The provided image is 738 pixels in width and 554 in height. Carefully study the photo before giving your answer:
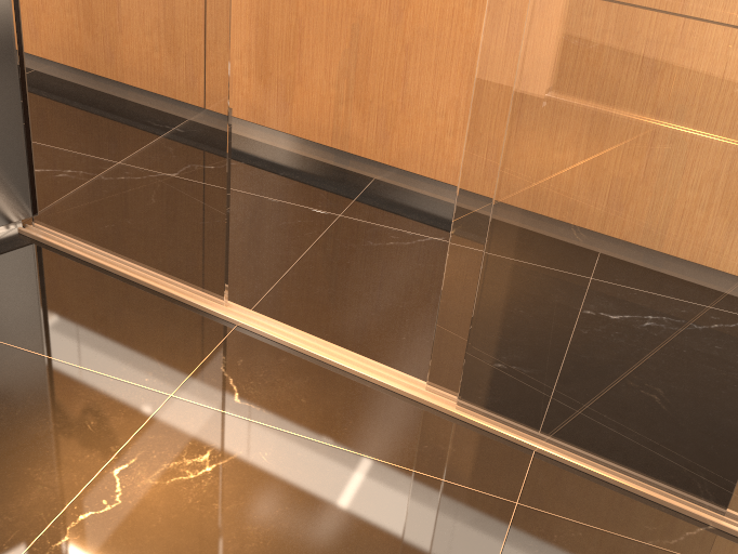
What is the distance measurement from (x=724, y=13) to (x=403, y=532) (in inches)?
53.4

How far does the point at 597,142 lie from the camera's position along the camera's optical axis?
7.29 feet

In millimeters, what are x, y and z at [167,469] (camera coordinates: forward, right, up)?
(2423, -516, -491)

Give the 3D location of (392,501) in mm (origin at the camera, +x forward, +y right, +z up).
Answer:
(2403, 59, -566)

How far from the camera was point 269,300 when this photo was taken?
3.19 metres

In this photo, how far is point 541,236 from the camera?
2.39 m

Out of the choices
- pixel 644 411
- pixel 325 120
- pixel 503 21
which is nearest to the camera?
pixel 503 21

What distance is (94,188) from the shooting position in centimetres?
320

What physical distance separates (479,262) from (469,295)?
0.11 metres

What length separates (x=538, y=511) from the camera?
242cm

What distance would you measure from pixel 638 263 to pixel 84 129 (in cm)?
182

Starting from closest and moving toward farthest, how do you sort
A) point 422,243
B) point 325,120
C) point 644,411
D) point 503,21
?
point 503,21 < point 644,411 < point 422,243 < point 325,120

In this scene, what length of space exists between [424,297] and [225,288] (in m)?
0.70

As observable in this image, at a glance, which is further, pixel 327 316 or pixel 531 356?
pixel 327 316

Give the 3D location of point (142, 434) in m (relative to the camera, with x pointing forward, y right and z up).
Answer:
(2.53, -0.60, -0.42)

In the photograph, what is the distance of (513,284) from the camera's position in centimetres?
248

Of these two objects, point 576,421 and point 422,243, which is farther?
point 422,243

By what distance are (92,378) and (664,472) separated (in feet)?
5.21

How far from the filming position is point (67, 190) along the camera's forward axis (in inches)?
129

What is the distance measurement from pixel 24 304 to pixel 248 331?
72cm

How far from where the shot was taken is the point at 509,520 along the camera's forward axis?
2383mm

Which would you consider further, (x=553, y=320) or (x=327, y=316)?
(x=327, y=316)

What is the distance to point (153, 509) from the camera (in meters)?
2.29
